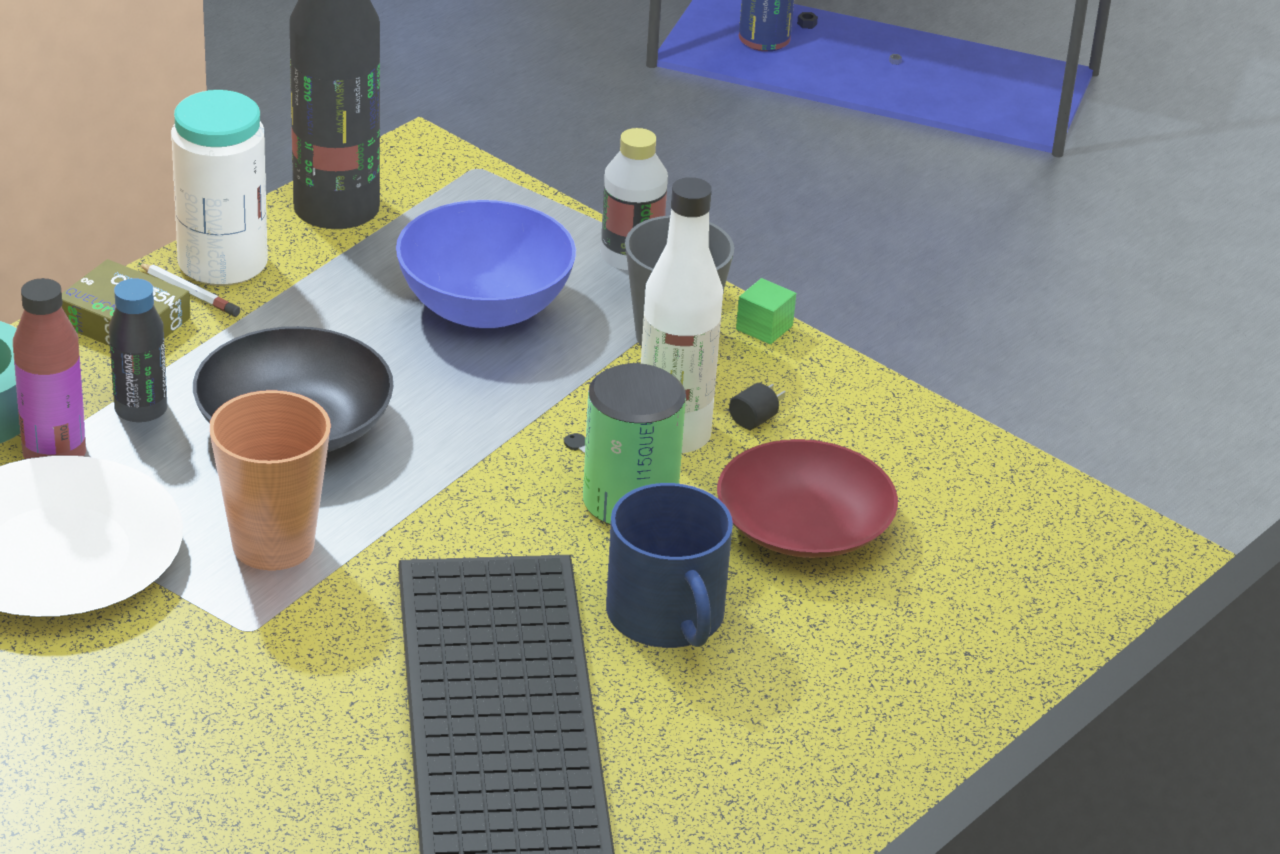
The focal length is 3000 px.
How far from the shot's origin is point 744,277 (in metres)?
3.884

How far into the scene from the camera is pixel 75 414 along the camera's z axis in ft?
7.570

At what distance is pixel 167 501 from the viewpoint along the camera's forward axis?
7.446 ft

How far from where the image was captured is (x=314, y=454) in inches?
85.91

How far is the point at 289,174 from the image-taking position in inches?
158.38

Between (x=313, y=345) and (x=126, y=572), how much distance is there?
29.6 centimetres

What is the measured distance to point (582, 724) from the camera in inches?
82.77

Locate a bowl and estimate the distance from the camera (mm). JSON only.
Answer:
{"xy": [301, 370], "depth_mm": 2427}

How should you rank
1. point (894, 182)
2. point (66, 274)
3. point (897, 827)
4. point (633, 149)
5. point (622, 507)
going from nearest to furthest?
point (897, 827)
point (622, 507)
point (633, 149)
point (66, 274)
point (894, 182)

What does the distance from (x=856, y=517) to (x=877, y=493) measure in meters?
0.025

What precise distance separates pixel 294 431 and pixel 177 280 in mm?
332

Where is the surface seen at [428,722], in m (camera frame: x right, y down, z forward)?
(-0.148, 0.207, 2.096)

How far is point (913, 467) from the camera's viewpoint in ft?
7.827

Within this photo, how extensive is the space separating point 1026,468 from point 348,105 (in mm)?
651

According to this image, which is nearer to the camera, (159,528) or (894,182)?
(159,528)

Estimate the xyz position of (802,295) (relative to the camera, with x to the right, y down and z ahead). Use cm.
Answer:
(20.9, -16.9, 385.8)

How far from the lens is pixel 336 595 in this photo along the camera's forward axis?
87.59 inches

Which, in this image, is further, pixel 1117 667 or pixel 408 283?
pixel 408 283
